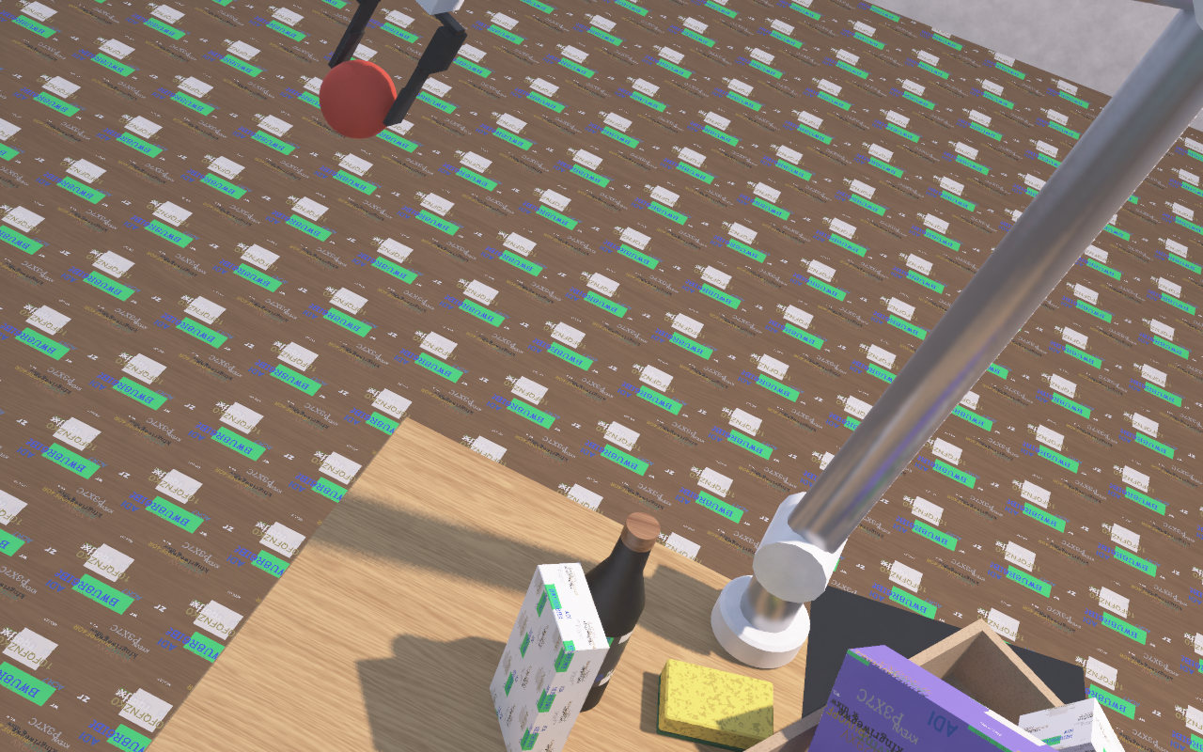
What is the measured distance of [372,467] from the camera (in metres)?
1.621

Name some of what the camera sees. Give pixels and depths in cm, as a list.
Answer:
- box (549, 661): 132.4 cm

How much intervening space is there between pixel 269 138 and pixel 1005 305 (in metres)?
2.471

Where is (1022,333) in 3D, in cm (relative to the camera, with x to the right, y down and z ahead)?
(97.8, -9.9, 371.6)

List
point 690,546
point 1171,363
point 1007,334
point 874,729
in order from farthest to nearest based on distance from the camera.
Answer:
point 1171,363 → point 690,546 → point 874,729 → point 1007,334

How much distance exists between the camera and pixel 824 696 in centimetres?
156.9

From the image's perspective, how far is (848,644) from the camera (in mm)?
1627

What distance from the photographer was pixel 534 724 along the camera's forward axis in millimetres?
1359

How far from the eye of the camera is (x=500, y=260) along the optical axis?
3.373 m

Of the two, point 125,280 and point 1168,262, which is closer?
point 125,280

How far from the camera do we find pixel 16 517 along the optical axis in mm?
2562

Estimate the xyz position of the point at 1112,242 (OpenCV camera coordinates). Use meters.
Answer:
(1.317, -0.343, 4.122)

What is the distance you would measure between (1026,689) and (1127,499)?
1.948 metres

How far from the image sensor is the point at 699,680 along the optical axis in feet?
4.931

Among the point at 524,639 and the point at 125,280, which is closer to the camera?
the point at 524,639

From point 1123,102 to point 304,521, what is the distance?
1.860m

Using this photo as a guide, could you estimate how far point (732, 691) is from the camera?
150.4 centimetres

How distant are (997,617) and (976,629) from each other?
4.906ft
